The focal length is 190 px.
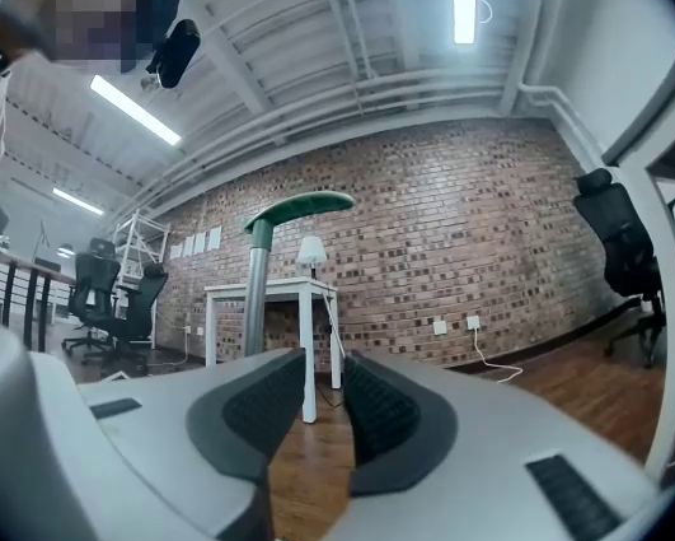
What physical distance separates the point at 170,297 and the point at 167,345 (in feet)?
2.18

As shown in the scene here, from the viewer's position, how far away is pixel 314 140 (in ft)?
6.37

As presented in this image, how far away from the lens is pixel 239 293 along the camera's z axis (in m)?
1.08

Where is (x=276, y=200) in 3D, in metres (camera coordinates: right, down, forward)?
(-0.659, -0.753, 1.907)

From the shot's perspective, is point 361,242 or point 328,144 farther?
point 328,144

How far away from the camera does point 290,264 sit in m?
1.71

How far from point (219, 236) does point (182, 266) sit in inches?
30.43

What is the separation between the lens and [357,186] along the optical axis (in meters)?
1.69

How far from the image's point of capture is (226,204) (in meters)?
2.12

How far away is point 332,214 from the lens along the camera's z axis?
1.70m

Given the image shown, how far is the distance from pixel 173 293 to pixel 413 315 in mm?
2858

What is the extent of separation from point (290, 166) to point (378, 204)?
116.0 centimetres

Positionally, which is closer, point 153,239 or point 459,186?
point 459,186

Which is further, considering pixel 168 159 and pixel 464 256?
pixel 168 159

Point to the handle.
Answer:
(299, 205)

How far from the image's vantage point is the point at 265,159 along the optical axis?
2.09 metres

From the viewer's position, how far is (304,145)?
6.435ft

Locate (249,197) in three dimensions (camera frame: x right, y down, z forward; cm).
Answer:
(-104.4, -85.5, 202.6)
